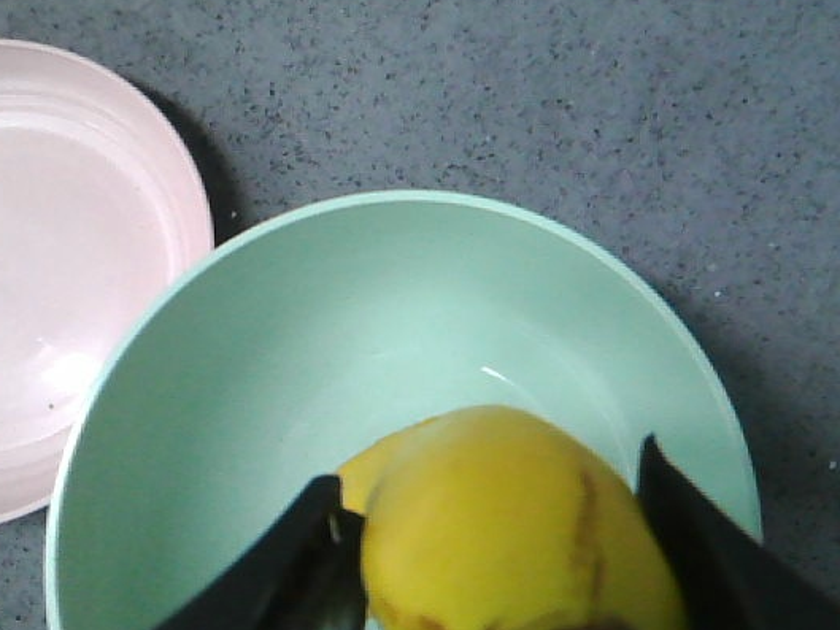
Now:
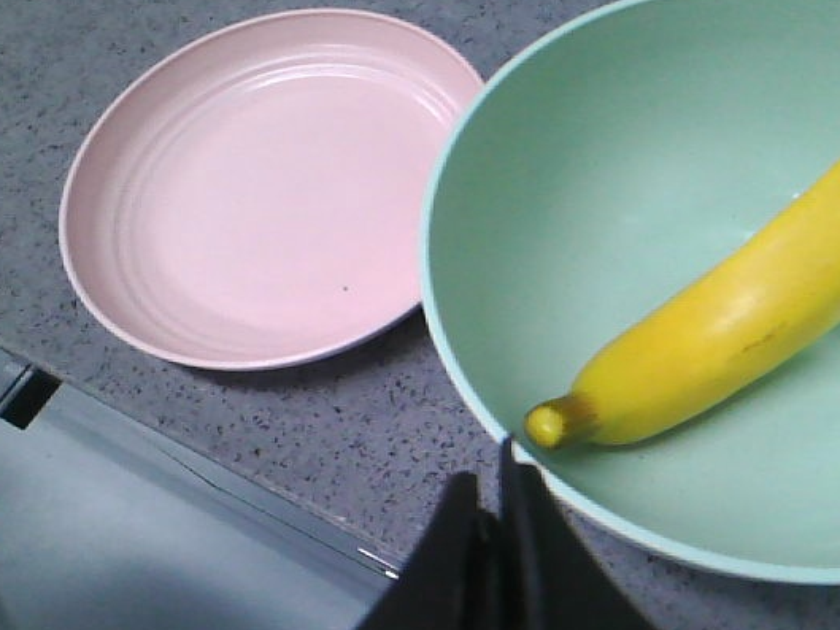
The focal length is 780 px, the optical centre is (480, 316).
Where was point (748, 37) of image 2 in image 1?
[441, 234]
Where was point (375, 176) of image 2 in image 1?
[87, 261]
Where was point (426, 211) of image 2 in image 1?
[53, 496]
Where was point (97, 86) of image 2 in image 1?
out of view
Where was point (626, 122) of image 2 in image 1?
[326, 290]
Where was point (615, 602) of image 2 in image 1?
on the gripper
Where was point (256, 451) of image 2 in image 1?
out of view
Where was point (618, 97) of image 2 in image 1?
[310, 277]
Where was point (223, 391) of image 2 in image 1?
out of view
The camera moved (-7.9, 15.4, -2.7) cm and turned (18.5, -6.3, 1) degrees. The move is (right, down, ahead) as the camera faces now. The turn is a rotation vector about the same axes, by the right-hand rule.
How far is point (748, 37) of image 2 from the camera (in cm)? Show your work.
Match in image 1: (441, 234)
Lens distortion: small
Corrected for the turn = (441, 234) rotated by (-18.5, 6.3, -1) degrees = (528, 489)
Disparity in y = 489 - 37 = 452 px
Pixels from centre = 489 - 316 = 173 px
Depth = (focal length * move down - pixels from centre * move ahead) / disparity = (780 * 15.4 - 173 * (-2.7)) / 452 = (12012 - (-467.1)) / 452 = 12479.1 / 452 = 27.6 cm
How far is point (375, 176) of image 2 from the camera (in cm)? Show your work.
Match in image 1: (87, 261)
Lens distortion: small
Corrected for the turn = (87, 261) rotated by (-18.5, 6.3, -1) degrees = (181, 520)
Disparity in y = 520 - 176 = 344 px
Pixels from centre = 520 - 316 = 204 px
Depth = (focal length * move down - pixels from centre * move ahead) / disparity = (780 * 15.4 - 204 * (-2.7)) / 344 = (12012 - (-550.8)) / 344 = 12562.8 / 344 = 36.5 cm
